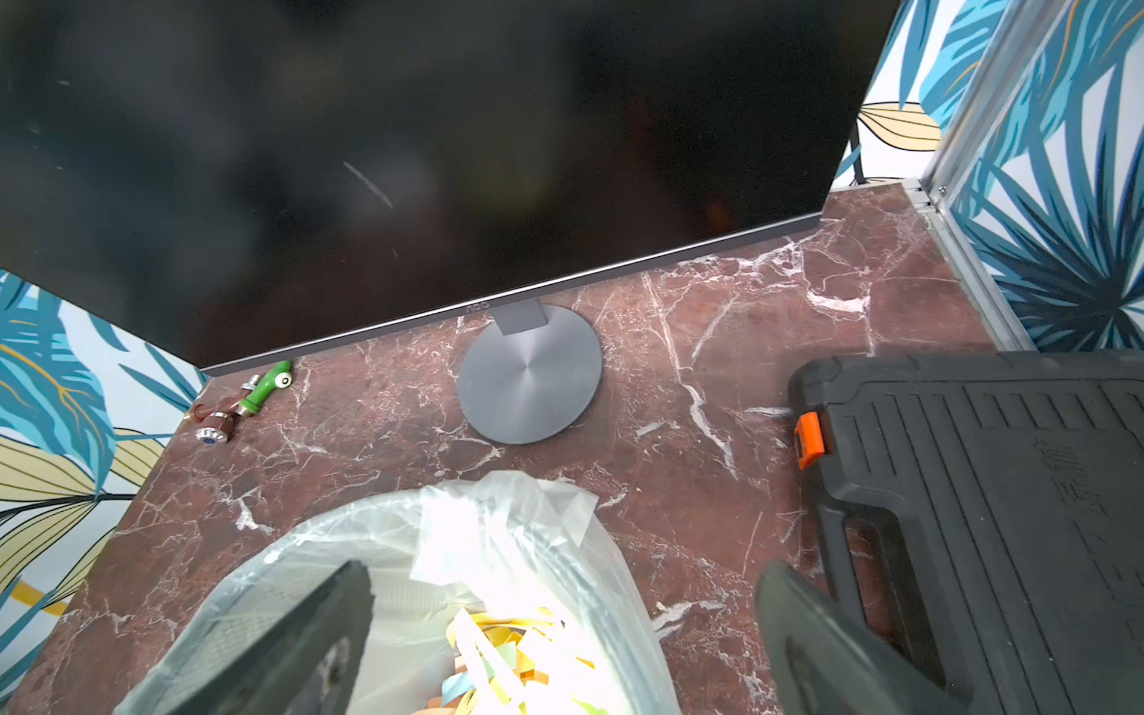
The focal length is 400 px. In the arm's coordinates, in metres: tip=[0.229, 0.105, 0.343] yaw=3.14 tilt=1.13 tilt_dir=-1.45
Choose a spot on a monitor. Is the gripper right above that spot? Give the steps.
Monitor: at (434, 154)
Going straight down, the gripper lands at: (606, 614)
Error right in the image ~ -0.089 m
Error up in the image ~ 0.232 m
Image right, in the arm's axes = (cos(yaw), sin(yaw)) = (cos(3.14), sin(3.14)) = (-1.000, 0.002)
Image up, in the arm's axes = (-sin(yaw), cos(yaw)) = (-0.002, -1.000)
Move = error right * image right + error up * image up = -0.089 * (-1.000, 0.002) + 0.232 * (-0.002, -1.000) = (0.089, -0.232) m
Target = tip + move = (0.229, 0.105) + (0.089, -0.232) = (0.318, -0.127) m
Length of the move = sqrt(0.089**2 + (-0.232)**2) = 0.248 m
Lined up (within 0.02 m)? 0.248 >= 0.02, so no
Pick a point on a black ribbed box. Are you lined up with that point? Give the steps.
Black ribbed box: at (991, 495)
Going straight down, the gripper lands at: (606, 614)
Error right in the image ~ 0.258 m
Error up in the image ~ 0.085 m
Image right, in the arm's axes = (cos(yaw), sin(yaw)) = (cos(3.14), sin(3.14)) = (-1.000, 0.002)
Image up, in the arm's axes = (-sin(yaw), cos(yaw)) = (-0.002, -1.000)
Move = error right * image right + error up * image up = 0.258 * (-1.000, 0.002) + 0.085 * (-0.002, -1.000) = (-0.258, -0.084) m
Target = tip + move = (0.229, 0.105) + (-0.258, -0.084) = (-0.029, 0.021) m
Length of the move = sqrt((-0.258)**2 + (-0.084)**2) = 0.271 m
Lined up (within 0.02 m)? 0.271 >= 0.02, so no
